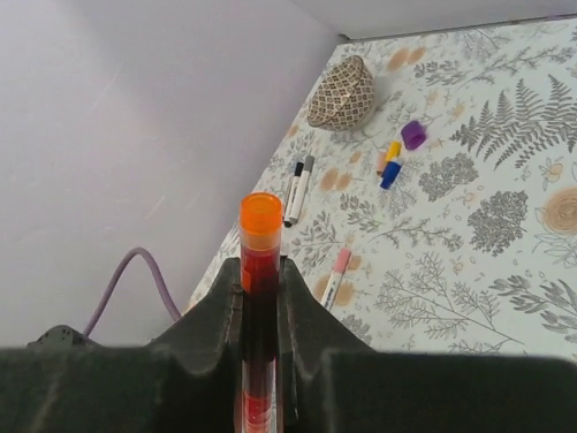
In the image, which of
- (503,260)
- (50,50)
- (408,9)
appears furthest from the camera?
(50,50)

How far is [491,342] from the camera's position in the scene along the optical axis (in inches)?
14.25

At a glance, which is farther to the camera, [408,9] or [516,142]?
[408,9]

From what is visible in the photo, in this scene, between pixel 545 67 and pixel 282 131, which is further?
pixel 282 131

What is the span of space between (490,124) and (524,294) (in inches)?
7.37

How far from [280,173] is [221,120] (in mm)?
164

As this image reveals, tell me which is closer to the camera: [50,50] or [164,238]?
[50,50]

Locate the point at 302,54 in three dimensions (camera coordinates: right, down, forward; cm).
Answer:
(2.7, -32.0, 89.1)

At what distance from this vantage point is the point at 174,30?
0.80m

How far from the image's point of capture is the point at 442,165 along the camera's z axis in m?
0.49

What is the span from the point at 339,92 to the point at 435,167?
0.24 m

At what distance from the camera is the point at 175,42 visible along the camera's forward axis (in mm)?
803

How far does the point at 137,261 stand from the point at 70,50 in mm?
410

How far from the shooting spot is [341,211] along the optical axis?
0.61 meters

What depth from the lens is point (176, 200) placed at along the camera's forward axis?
887 mm

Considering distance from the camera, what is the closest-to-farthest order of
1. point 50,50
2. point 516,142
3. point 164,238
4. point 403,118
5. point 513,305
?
point 513,305 < point 516,142 < point 403,118 < point 50,50 < point 164,238

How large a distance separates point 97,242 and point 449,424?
910 mm

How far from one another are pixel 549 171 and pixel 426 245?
130 millimetres

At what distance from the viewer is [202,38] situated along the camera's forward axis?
2.680ft

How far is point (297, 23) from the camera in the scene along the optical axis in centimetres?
87.0

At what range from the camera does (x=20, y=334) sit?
33.69 inches

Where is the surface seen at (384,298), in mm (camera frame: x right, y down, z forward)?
(99, 86, 477)

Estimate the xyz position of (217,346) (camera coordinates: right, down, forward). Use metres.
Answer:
(-0.012, 0.022, 0.077)
